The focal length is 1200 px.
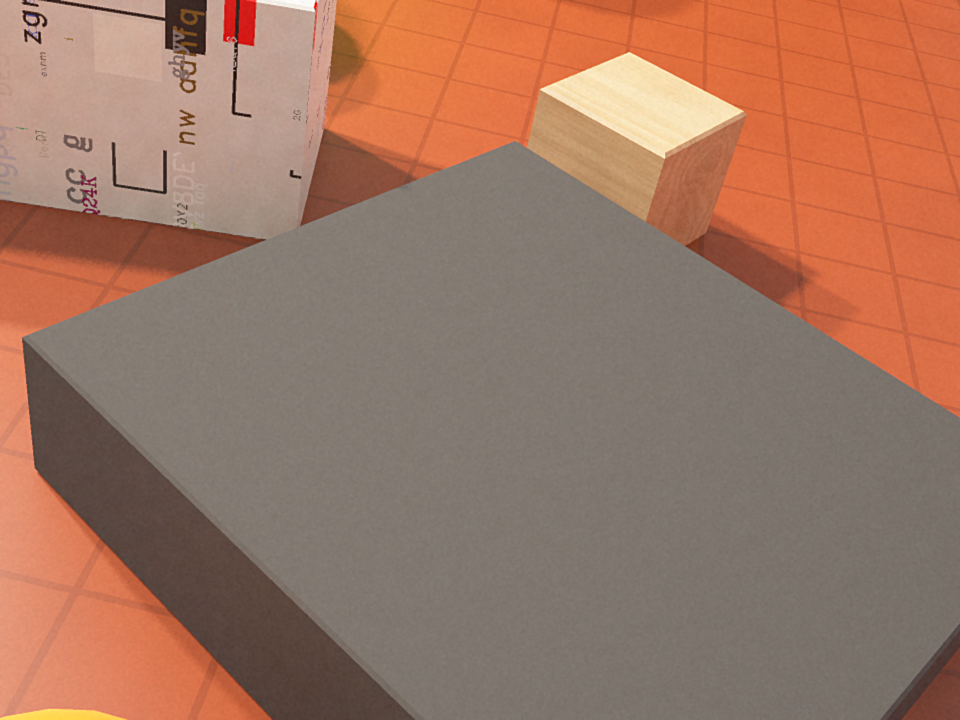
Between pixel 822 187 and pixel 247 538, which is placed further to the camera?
pixel 822 187

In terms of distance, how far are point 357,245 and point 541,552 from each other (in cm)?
10.0

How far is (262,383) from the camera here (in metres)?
0.25

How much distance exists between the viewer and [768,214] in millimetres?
416

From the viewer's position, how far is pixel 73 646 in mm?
240

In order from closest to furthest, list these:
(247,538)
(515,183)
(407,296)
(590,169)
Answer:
(247,538) < (407,296) < (515,183) < (590,169)

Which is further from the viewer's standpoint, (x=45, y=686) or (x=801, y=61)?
(x=801, y=61)

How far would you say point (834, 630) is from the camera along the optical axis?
0.22 m

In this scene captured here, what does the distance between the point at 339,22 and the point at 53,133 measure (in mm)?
170

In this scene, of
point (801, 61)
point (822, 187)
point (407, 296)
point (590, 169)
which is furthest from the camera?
point (801, 61)

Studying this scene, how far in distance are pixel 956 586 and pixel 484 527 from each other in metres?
0.10

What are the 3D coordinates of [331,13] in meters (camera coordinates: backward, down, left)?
(-0.366, -0.106, 0.045)

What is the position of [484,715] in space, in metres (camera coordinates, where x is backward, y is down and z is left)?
(-0.196, 0.058, -0.001)

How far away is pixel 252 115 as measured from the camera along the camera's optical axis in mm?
328

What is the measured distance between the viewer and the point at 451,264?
291 millimetres

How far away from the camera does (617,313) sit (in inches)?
11.32

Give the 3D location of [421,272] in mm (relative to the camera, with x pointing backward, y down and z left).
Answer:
(-287, -21, 14)

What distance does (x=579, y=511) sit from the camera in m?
0.23

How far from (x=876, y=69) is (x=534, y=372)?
33.5 cm

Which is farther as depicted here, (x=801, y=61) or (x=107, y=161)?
(x=801, y=61)

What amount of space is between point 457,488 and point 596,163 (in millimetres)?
153

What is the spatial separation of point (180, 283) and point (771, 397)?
136 millimetres

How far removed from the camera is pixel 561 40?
0.49m
